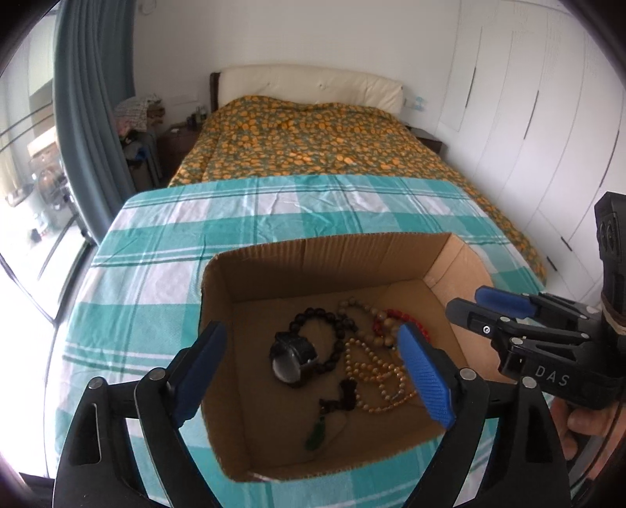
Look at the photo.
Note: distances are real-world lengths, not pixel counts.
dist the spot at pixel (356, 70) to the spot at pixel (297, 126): 934 mm.
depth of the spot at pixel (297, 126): 1565 mm.
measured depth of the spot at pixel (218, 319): 211 mm.
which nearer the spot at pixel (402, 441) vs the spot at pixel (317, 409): The spot at pixel (402, 441).
